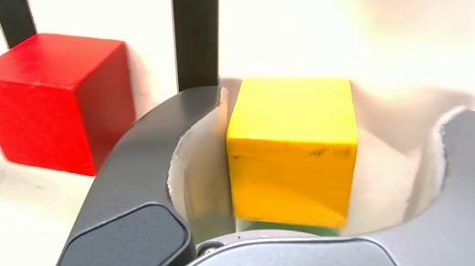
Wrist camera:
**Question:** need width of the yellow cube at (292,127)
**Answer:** Approximately 3.9 centimeters.

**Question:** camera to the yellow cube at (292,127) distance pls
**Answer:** 11.2 centimeters or so.

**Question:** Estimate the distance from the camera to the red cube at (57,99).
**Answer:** 11.8 centimeters, roughly.

